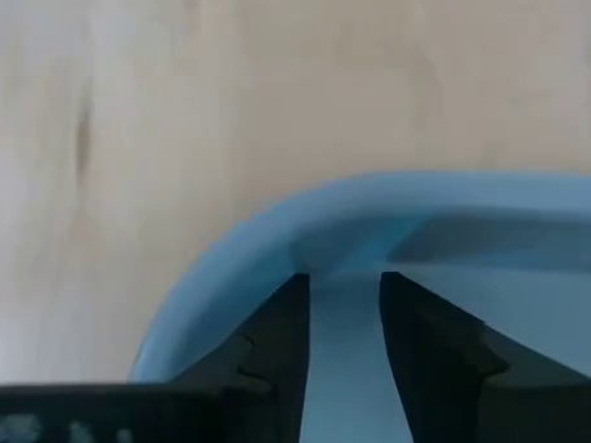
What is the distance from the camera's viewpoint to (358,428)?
110mm

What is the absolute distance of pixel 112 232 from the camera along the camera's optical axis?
0.125m

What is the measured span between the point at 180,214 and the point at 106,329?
0.133 feet

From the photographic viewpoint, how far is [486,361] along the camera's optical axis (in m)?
0.063

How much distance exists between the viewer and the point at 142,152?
0.124 m

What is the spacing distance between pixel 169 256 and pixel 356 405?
6.6 cm

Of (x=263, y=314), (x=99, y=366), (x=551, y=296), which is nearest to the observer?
(x=263, y=314)

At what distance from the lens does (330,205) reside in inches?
4.03

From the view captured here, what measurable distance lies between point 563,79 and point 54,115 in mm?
142

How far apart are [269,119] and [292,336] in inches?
2.54

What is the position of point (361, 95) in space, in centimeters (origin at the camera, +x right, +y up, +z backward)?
(1.8, 3.4, -11.2)

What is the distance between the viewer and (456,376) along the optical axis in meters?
0.068

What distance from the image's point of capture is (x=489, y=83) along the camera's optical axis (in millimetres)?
106

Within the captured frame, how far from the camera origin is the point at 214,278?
110 millimetres

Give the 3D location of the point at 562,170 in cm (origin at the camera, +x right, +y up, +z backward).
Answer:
(6.6, 1.3, -10.1)

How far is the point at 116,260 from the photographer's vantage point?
124 millimetres

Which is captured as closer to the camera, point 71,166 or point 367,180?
point 367,180

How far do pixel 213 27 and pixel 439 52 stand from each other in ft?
0.209

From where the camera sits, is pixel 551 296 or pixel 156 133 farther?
pixel 156 133

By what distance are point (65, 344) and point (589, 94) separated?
15.8 centimetres

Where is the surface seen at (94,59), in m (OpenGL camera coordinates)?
(-0.061, 0.049, -0.128)

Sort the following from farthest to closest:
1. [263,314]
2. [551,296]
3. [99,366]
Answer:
[99,366]
[551,296]
[263,314]

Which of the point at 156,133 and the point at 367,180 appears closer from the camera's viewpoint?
the point at 367,180
